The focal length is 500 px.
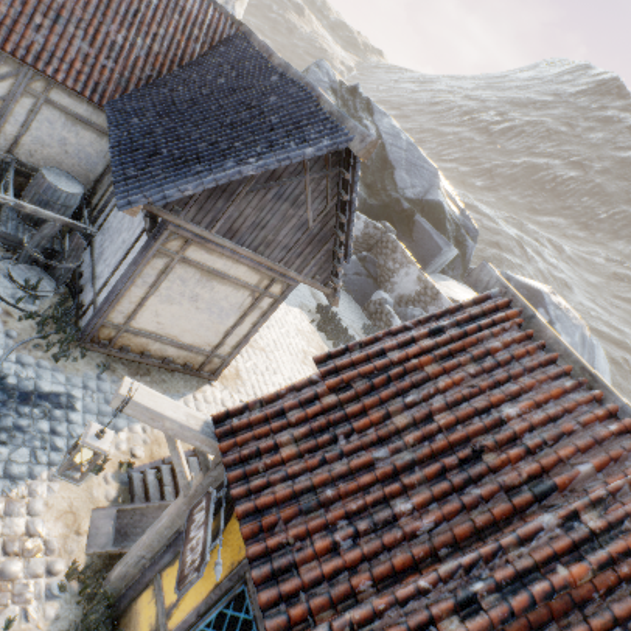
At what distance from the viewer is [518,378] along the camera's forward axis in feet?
17.7

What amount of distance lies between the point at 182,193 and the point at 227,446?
13.1 feet

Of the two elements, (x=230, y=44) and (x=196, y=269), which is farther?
(x=230, y=44)

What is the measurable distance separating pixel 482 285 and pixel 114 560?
19.6 feet

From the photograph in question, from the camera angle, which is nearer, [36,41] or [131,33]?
[36,41]

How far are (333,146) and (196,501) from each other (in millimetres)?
5362

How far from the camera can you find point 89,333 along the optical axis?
29.7 ft

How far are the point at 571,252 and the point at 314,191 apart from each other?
68.6 meters

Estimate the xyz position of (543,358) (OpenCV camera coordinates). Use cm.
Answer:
(248, 43, 548)

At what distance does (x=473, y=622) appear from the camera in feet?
12.9

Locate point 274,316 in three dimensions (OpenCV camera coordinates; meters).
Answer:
(-1.26, -0.07, 15.52)

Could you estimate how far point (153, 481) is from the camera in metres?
7.92

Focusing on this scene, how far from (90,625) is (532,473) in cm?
515

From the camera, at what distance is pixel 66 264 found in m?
9.10

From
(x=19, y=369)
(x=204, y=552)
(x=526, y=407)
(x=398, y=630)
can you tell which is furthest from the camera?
(x=19, y=369)

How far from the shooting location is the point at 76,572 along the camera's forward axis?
636cm

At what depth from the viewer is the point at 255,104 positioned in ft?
29.8

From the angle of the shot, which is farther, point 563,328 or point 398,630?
point 563,328

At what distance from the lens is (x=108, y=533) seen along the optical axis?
22.9 feet

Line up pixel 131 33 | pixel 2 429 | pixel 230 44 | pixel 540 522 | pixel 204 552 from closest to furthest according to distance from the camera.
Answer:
pixel 540 522, pixel 204 552, pixel 2 429, pixel 131 33, pixel 230 44

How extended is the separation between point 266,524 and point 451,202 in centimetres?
2584

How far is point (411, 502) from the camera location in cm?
472

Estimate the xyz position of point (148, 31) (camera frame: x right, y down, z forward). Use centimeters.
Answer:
(-386, -657, 1080)
